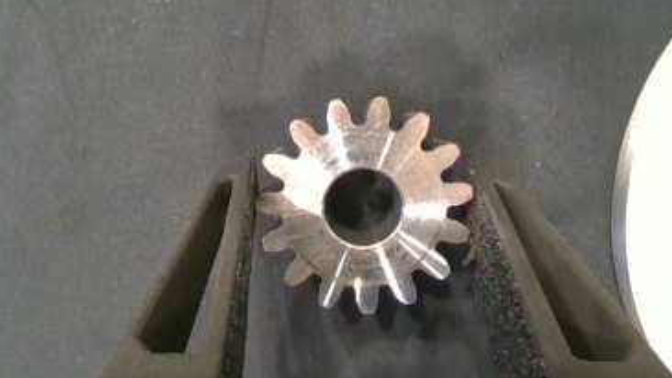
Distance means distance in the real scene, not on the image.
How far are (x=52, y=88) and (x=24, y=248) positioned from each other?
39 millimetres

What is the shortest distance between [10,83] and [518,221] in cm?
11.6

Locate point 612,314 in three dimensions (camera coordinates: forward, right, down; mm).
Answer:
(85, 39, 18)

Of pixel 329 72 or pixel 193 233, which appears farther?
pixel 329 72

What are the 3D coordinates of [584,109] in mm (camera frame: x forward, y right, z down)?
(138, 56, -18)

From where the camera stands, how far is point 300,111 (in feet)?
0.448

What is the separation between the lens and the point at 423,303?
143 millimetres

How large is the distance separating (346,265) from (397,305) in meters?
0.029

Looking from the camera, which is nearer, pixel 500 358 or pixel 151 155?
pixel 500 358

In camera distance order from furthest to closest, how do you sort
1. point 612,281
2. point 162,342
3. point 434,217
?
1. point 612,281
2. point 434,217
3. point 162,342

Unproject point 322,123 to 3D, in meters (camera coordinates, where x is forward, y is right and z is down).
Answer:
(0.137, -0.003, -0.015)

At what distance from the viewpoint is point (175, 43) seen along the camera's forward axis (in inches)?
5.31

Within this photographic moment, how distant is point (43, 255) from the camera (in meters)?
0.141

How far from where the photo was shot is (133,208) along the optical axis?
139mm

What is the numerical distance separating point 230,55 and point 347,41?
0.088 feet

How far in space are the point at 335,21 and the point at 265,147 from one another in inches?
1.29

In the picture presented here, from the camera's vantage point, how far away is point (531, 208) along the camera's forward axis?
11.0 centimetres

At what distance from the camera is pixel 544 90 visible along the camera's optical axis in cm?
13.7

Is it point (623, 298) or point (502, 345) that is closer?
point (502, 345)

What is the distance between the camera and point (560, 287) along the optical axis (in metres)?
0.094

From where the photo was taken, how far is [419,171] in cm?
12.0

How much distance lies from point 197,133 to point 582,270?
87 mm

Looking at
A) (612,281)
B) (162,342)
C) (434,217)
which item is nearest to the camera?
(162,342)
